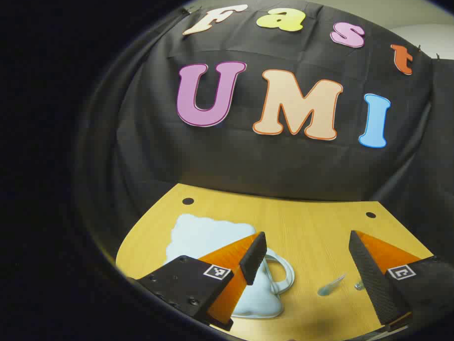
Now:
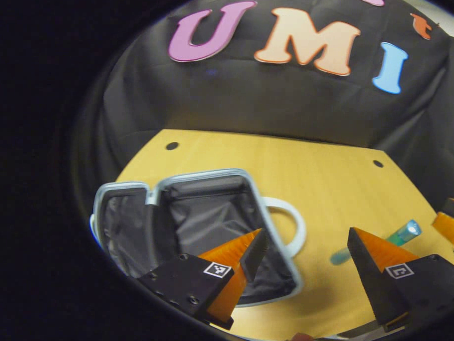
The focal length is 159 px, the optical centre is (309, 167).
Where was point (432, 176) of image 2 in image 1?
[424, 217]
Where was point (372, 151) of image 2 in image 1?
[366, 203]
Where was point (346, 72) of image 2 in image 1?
[333, 136]
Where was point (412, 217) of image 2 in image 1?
hidden
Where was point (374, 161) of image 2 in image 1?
[366, 212]
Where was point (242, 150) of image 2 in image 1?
[248, 209]
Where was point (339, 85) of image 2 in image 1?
[328, 148]
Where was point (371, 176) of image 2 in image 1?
[363, 227]
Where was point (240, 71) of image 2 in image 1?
[241, 138]
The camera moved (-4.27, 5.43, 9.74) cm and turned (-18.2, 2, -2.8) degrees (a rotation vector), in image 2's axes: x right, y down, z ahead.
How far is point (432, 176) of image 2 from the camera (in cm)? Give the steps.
Same point in image 1: (424, 217)
Lens distortion: too large to triangulate
Depth by eye: about 58.3 cm
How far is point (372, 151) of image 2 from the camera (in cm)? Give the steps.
Same point in image 1: (366, 203)
Lens distortion: too large to triangulate
Depth by eye: about 75.9 cm
